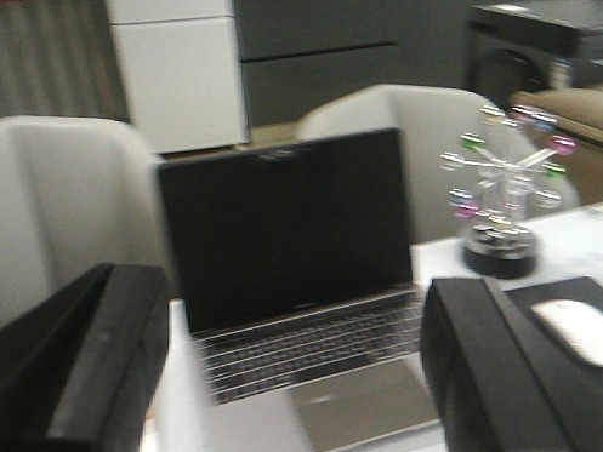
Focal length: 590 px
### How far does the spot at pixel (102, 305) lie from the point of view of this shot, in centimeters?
9.8 centimeters

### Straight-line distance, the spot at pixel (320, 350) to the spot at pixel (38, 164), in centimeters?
58.4 centimeters

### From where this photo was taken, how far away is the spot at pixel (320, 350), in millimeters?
670 millimeters

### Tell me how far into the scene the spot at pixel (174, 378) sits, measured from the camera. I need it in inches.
25.9 inches

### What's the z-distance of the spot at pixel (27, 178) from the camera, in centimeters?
96.4 centimeters

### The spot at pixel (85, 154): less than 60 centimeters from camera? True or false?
False

